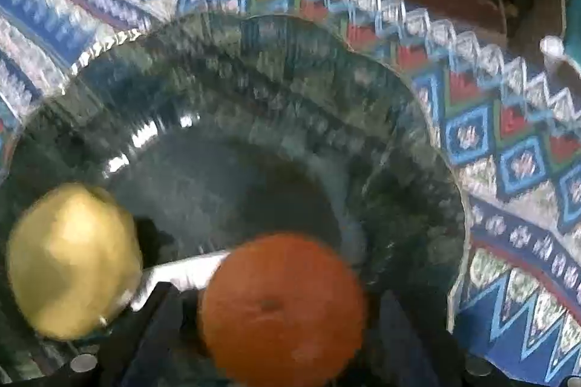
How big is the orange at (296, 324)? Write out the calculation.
Real size: about 6.3 cm
Edge pixels: (217, 269), (349, 361)
Size in pixels = sqrt((349 - 217)^2 + (361 - 269)^2) = 161 px
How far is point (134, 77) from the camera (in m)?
0.213
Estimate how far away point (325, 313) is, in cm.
13.0
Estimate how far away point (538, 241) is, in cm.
14.9
